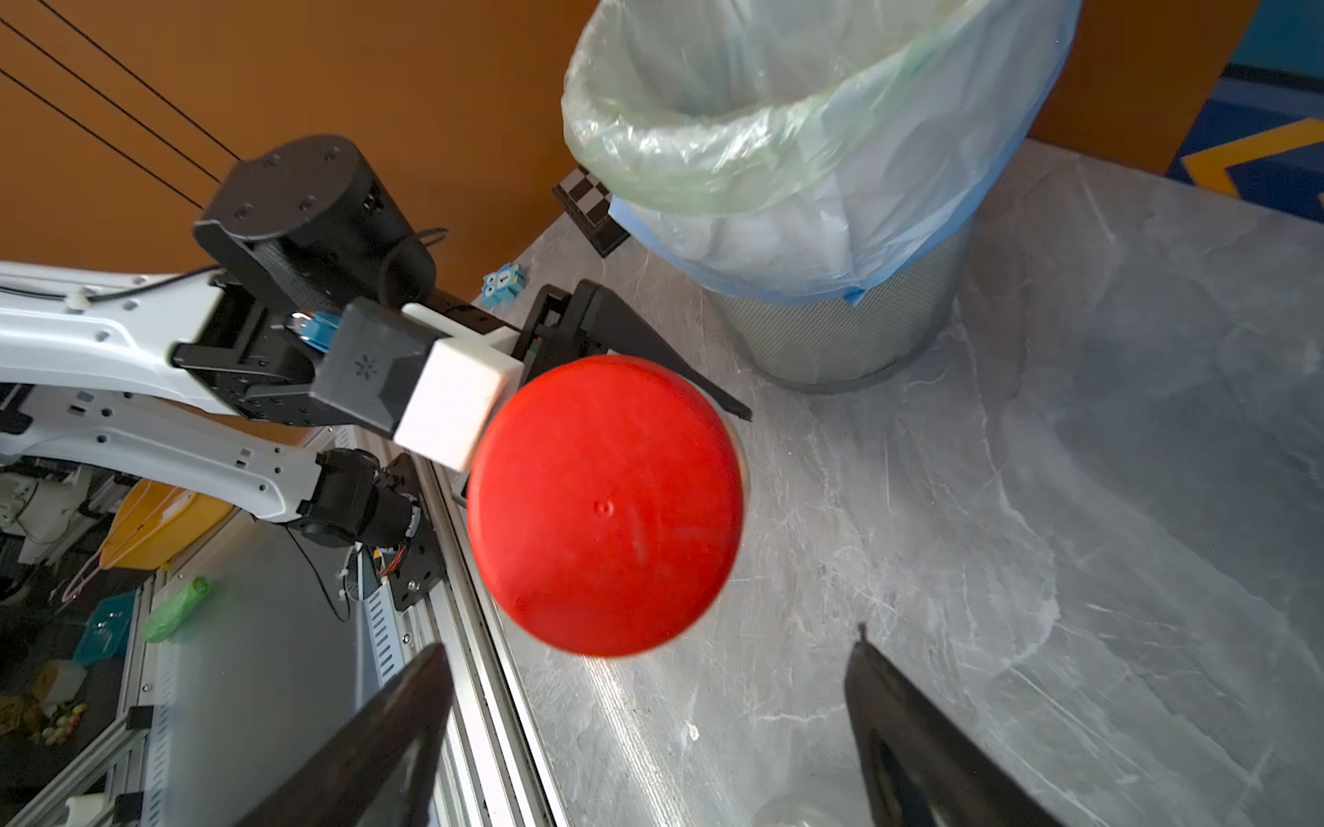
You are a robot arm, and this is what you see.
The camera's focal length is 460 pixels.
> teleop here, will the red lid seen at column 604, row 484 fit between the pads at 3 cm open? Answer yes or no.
no
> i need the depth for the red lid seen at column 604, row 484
10.3 cm
